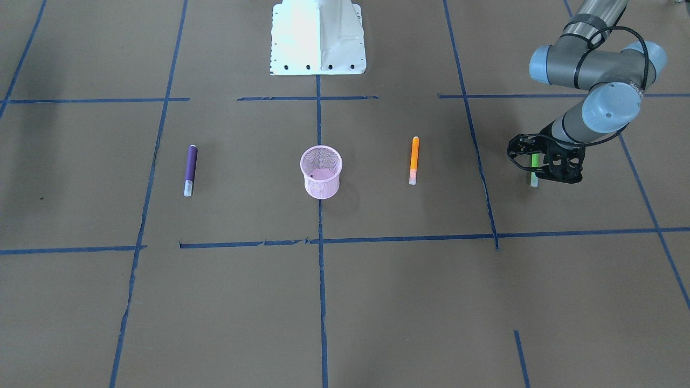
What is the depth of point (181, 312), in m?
0.758
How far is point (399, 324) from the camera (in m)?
0.773
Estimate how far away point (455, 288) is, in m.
0.806
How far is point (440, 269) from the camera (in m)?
0.821
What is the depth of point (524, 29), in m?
1.137
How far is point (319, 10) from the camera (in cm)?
91.4
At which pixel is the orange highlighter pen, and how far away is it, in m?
(414, 160), 0.921 m
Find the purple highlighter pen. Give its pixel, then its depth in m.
(192, 154), 0.899 m
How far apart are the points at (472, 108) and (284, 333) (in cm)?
74.2
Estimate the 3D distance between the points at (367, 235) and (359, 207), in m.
0.074
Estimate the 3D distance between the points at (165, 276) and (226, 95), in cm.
48.6
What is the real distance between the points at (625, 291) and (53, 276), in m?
1.226
